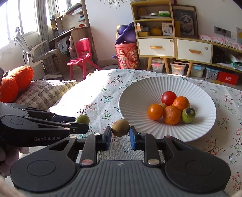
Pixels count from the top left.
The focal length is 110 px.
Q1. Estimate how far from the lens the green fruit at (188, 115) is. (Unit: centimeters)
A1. 16.9 centimeters

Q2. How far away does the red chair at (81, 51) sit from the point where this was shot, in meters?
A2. 1.385 meters

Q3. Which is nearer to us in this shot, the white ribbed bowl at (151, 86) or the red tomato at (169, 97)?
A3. the red tomato

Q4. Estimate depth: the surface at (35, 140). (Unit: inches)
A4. 3.2 inches

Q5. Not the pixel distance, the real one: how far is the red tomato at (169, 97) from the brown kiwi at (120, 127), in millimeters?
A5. 152 millimeters

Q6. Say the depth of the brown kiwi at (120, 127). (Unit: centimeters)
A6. 13.5 centimeters

